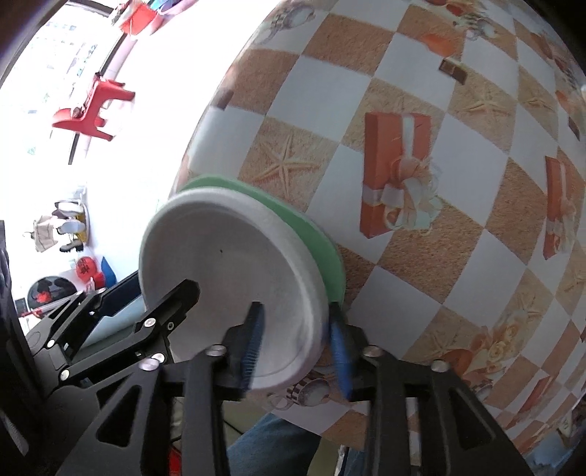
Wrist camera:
| the spot at (x=246, y=210) depth from viewpoint | 11cm |
| the spot at (x=204, y=311) distance to camera | 16cm |
| camera-nearest of the spot at (x=471, y=333) and the spot at (x=304, y=420) | The spot at (x=471, y=333) |
| the spot at (x=371, y=274) camera depth | 15cm |
| measured depth of the spot at (x=337, y=232) | 15cm |
| true distance the spot at (x=371, y=274) to the spot at (x=304, y=420) | 18cm |
| depth at the spot at (x=304, y=211) | 16cm |
